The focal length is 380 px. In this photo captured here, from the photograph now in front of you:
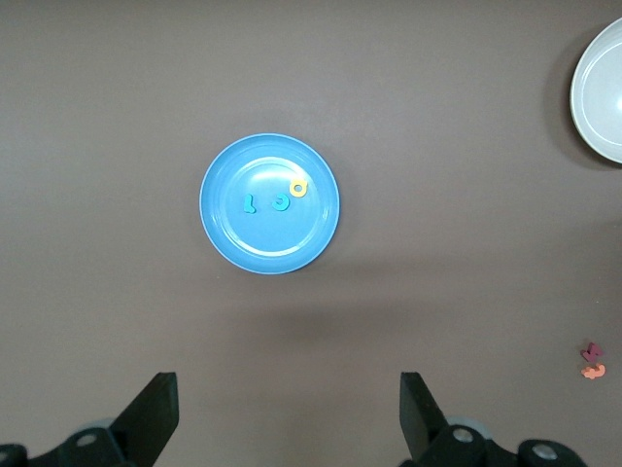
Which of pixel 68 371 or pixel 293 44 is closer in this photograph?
pixel 293 44

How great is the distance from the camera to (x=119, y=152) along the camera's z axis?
0.550m

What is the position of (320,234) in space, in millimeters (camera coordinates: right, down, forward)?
(9, -4, 542)

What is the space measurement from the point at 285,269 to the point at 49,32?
476mm

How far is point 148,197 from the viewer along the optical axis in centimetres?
55.8

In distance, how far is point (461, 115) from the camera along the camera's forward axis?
1.727ft

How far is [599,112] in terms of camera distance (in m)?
0.512

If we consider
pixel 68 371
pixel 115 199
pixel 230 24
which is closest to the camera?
pixel 230 24

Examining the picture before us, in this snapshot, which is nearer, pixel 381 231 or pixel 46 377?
pixel 381 231

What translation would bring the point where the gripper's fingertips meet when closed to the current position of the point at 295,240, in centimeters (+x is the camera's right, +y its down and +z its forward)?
(-1.6, -5.8, 38.6)

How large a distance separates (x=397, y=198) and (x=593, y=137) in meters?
0.276

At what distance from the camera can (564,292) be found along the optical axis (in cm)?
55.5

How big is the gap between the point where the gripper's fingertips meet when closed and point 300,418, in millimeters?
488

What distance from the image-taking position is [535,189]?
0.536 m

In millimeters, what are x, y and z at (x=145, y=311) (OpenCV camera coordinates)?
(-262, 115, 582)

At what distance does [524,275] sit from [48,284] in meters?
0.727

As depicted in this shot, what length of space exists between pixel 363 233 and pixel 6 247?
1.801 ft

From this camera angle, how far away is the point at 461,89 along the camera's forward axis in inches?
20.53

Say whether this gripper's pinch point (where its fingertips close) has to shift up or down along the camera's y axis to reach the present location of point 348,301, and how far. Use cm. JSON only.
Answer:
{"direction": "down", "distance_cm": 3.3}

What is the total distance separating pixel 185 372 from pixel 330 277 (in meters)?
0.277

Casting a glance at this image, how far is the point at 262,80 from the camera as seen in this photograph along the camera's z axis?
53.0 cm

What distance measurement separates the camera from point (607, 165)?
0.528 meters

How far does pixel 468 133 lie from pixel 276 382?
1.542ft

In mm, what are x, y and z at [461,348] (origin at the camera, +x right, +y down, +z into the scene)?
(224, 169, 572)

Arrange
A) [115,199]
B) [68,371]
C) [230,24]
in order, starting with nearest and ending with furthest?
[230,24]
[115,199]
[68,371]

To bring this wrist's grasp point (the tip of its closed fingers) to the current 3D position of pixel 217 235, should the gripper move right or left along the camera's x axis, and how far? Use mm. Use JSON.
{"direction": "left", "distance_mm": 130}

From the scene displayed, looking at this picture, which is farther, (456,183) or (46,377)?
(46,377)
